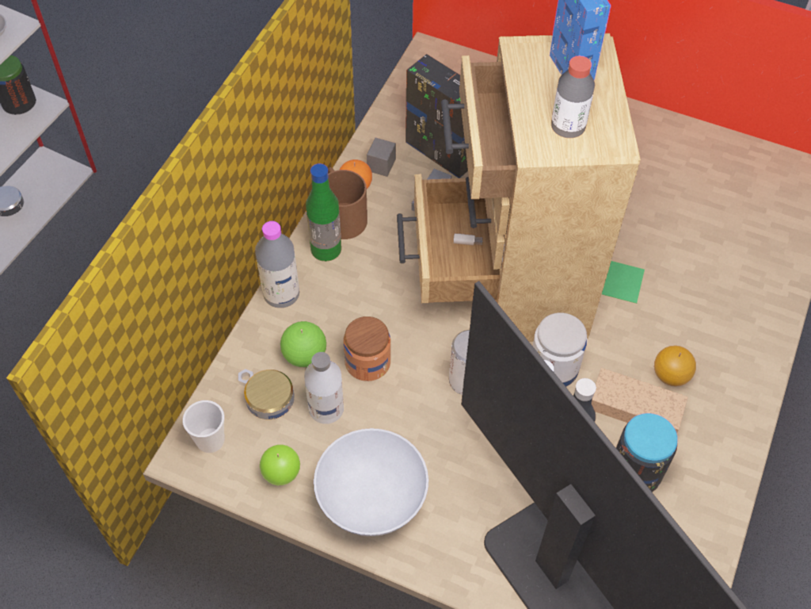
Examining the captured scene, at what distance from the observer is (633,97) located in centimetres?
228.7

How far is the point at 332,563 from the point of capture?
7.777ft

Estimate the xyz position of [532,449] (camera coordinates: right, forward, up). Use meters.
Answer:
(0.186, 1.574, -0.212)

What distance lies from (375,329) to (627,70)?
0.83 meters

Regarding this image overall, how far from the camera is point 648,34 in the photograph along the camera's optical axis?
84.28 inches

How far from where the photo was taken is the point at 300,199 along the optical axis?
258.6 cm

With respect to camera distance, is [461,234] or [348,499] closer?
[348,499]

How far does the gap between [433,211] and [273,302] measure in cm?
33.9

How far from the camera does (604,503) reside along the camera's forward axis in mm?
1431

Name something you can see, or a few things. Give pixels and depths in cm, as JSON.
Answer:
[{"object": "mug", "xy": [346, 194], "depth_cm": 210.1}, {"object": "box", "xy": [635, 399], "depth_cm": 185.1}]

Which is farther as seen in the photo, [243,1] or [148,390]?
[243,1]

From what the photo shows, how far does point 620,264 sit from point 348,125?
956 mm

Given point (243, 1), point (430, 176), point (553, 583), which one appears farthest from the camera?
point (243, 1)

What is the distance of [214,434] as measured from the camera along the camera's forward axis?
176.5cm

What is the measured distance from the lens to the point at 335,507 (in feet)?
5.76

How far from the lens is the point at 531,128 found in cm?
159.0

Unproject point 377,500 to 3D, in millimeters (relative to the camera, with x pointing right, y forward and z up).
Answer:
(-47, 1780, -325)

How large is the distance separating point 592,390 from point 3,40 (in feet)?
5.46
